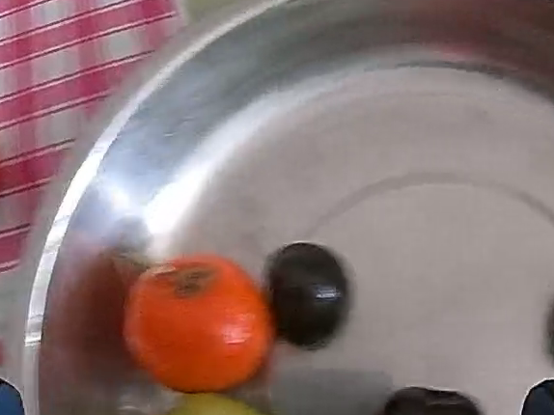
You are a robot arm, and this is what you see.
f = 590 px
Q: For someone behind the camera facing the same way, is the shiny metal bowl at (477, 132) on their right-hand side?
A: Yes.
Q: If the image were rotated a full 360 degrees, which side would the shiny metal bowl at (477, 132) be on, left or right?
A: Right.
